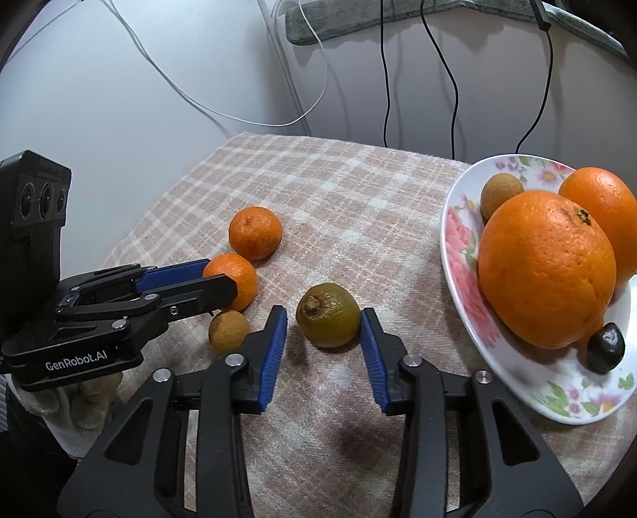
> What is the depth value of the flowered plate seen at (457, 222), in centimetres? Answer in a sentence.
The flowered plate seen at (457, 222) lies at roughly 11.5 centimetres from the camera.
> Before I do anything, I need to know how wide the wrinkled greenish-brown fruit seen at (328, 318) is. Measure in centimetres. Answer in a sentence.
The width across the wrinkled greenish-brown fruit seen at (328, 318) works out to 3.2 centimetres.
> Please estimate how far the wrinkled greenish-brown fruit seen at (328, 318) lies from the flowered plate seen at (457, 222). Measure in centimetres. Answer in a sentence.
The segment joining the wrinkled greenish-brown fruit seen at (328, 318) and the flowered plate seen at (457, 222) has a length of 8.3 centimetres.
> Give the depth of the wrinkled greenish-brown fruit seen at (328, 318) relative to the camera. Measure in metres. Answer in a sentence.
Looking through the camera, the wrinkled greenish-brown fruit seen at (328, 318) is about 0.107 metres away.
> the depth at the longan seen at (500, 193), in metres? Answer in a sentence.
Relative to the camera, the longan seen at (500, 193) sits at a depth of 0.104 metres.
